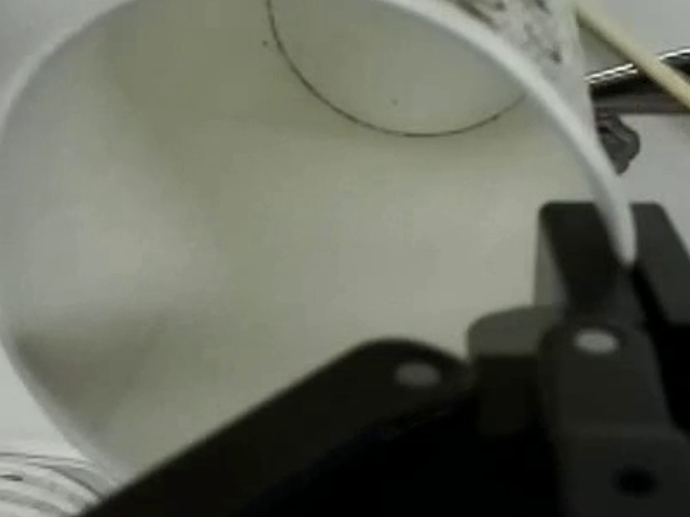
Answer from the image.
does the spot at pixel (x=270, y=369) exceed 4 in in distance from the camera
yes
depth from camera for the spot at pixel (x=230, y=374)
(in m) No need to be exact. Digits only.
0.20
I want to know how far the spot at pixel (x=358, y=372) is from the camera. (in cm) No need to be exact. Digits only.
12
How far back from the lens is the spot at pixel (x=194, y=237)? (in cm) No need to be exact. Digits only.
21
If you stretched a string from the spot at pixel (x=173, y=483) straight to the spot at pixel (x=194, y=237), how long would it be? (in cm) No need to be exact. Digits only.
11
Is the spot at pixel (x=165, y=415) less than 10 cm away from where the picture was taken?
no
